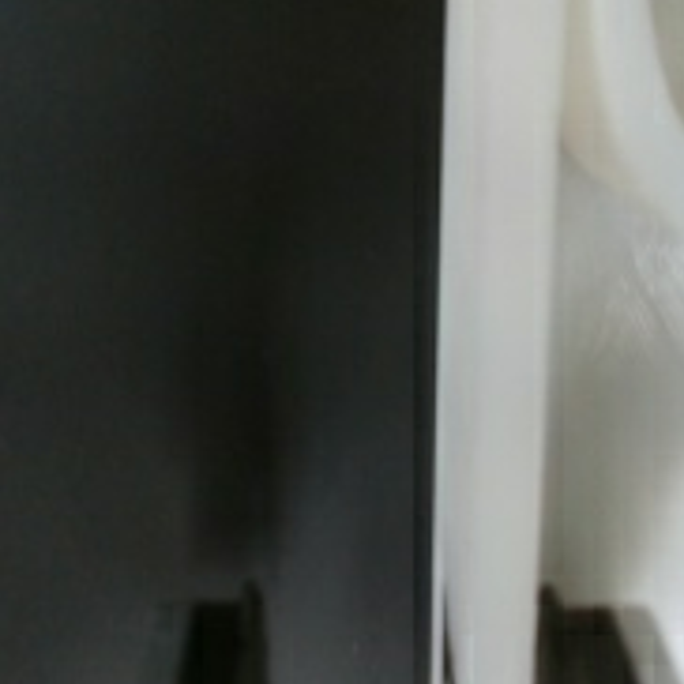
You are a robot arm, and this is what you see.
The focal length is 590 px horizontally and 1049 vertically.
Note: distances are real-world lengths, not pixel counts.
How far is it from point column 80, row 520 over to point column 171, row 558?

14 mm.

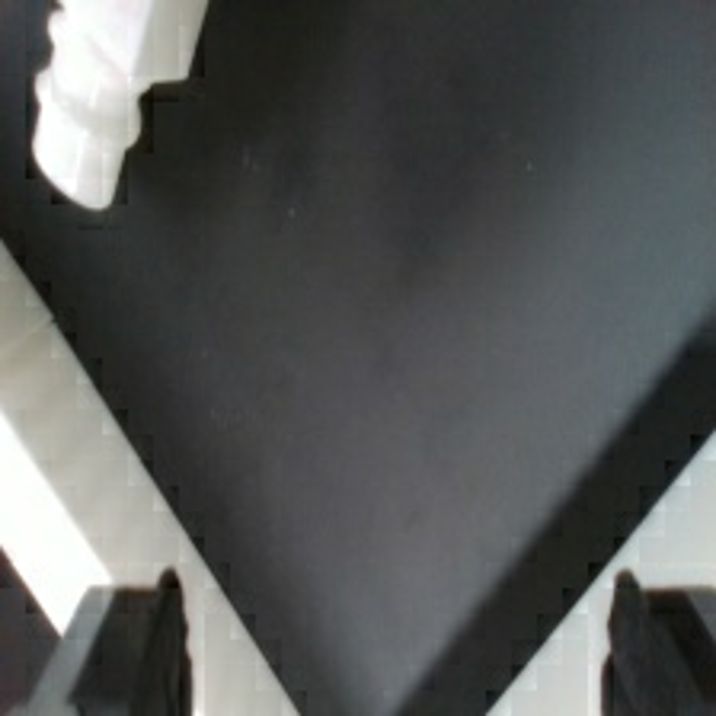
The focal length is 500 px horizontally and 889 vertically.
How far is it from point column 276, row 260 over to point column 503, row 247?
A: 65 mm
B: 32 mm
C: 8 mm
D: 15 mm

A

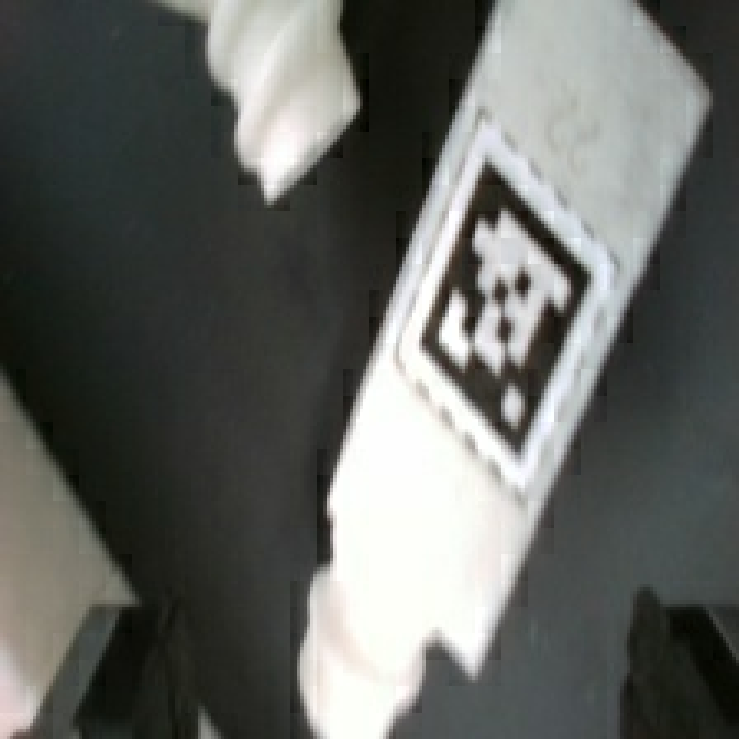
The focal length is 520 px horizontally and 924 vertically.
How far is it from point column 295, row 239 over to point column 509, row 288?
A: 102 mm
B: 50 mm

B

